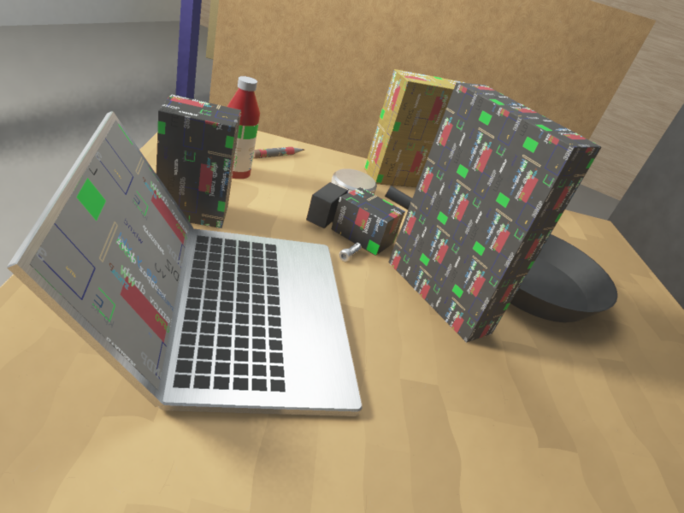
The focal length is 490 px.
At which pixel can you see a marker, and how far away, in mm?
[275,152], 968 mm

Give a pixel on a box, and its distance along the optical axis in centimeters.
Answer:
[197,156], 66.3 centimeters

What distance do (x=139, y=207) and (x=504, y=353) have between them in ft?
1.64

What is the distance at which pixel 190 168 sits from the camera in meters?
0.67

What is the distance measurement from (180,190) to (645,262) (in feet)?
3.02

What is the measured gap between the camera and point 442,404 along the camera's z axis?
0.56 m

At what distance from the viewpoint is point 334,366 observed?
54.8 centimetres

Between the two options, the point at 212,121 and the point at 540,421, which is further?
the point at 212,121

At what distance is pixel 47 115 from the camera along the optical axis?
224.4cm

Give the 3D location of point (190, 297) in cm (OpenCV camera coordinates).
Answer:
(-18.0, 4.8, 57.9)

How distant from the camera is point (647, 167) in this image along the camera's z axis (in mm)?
1070

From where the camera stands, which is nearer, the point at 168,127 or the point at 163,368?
the point at 163,368

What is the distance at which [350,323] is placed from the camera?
63.1 centimetres

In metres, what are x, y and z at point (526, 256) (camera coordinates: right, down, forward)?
(0.225, 0.001, 0.595)

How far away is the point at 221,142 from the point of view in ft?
2.14

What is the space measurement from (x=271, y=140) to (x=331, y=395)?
67.3 centimetres

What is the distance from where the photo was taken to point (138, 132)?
233.9cm

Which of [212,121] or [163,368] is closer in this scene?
[163,368]

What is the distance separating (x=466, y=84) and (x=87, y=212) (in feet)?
1.51
